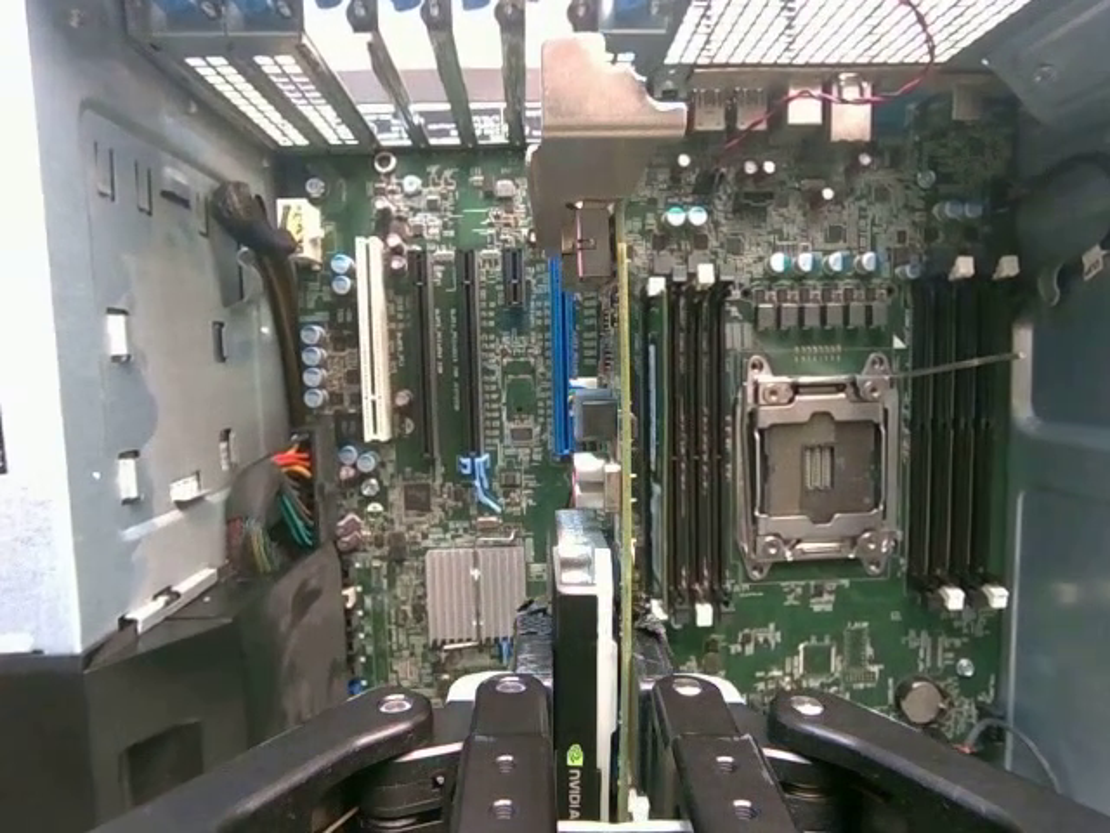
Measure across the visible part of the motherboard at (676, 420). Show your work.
True size ≈ 30.3 cm
Opposite edges: (337, 428), (1003, 414)
Apparent size = sqrt((1003 - 337)^2 + (428 - 414)^2) = 666 px
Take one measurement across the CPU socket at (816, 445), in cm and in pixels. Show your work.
True size ≈ 8.3 cm
Opposite edges: (815, 378), (818, 560)
Apparent size = sqrt((818 - 815)^2 + (560 - 378)^2) = 182 px
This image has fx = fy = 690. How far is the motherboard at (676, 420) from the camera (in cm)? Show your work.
Depth = focal length * true size / apparent size = 690 * 30.3 / 666 = 31.4 cm
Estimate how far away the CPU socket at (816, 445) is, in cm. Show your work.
Depth = focal length * true size / apparent size = 690 * 8.3 / 182 = 31.5 cm
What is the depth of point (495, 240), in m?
0.300
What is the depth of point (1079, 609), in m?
0.278
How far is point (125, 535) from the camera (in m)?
0.181
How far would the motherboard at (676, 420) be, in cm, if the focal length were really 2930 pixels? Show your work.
Depth = focal length * true size / apparent size = 2930 * 30.3 / 666 = 133.3 cm
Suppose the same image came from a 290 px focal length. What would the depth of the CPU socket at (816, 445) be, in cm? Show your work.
Depth = focal length * true size / apparent size = 290 * 8.3 / 182 = 13.2 cm
